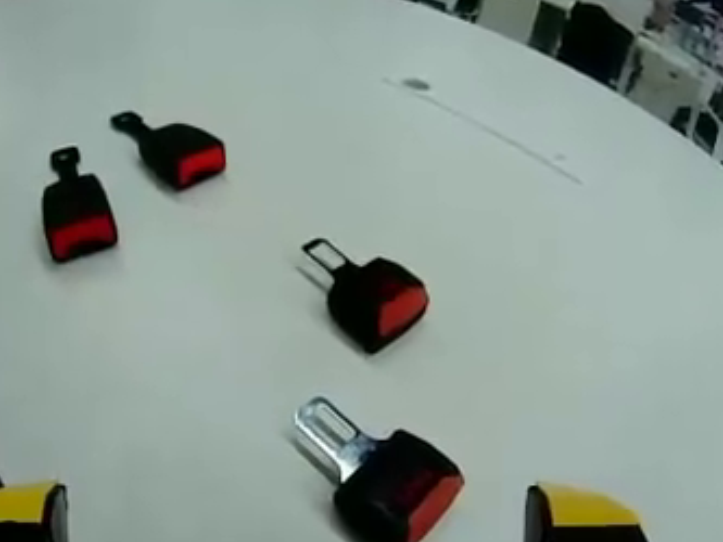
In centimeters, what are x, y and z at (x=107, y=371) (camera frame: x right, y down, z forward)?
(-14.4, 5.7, 23.2)

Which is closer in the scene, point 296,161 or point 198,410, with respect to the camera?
point 198,410

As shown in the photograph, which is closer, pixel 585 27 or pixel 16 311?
pixel 16 311

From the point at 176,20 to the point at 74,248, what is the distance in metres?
0.670

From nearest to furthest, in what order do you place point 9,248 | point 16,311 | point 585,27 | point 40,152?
point 16,311 < point 9,248 < point 40,152 < point 585,27

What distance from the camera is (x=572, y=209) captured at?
1.658 feet

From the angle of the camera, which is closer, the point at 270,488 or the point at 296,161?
the point at 270,488

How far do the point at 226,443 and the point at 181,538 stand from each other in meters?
0.058

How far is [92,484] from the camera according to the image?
0.600 ft

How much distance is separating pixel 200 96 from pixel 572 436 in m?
0.517

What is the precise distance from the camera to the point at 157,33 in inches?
26.63

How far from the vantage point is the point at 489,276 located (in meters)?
0.372

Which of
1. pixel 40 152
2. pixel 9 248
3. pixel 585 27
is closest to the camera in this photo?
pixel 9 248

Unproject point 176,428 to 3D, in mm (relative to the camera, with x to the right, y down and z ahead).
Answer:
(-95, 83, 220)

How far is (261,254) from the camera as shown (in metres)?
0.330

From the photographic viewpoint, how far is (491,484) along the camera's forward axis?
0.238 meters

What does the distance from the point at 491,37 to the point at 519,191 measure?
91.8 cm

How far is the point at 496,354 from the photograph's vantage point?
31.2cm

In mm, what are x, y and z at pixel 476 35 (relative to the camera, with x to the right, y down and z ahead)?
(343, -649, 1145)

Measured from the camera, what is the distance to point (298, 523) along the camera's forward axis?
20.0cm

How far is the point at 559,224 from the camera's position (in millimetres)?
467

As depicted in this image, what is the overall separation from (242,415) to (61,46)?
2.404ft

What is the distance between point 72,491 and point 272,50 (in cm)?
68.7
